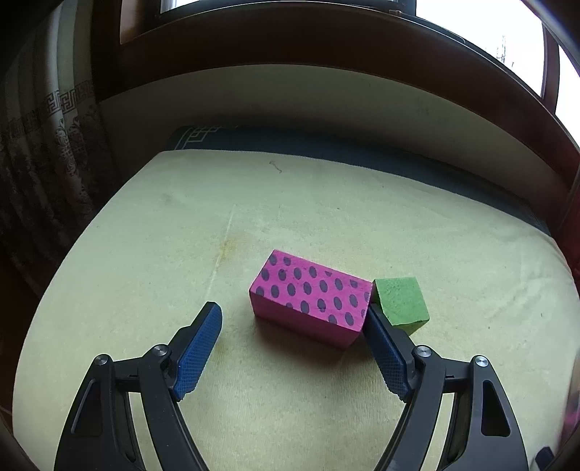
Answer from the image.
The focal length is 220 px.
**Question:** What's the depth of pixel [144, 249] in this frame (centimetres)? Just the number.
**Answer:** 15.6

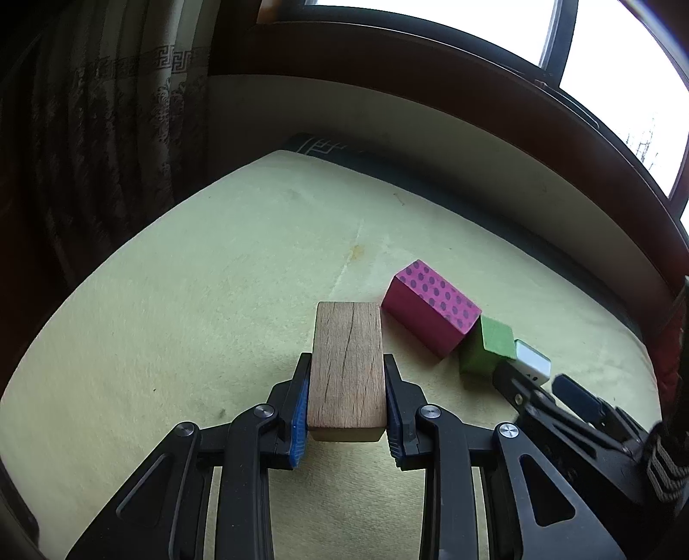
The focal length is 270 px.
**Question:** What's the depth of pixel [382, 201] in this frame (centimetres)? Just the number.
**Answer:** 28.1

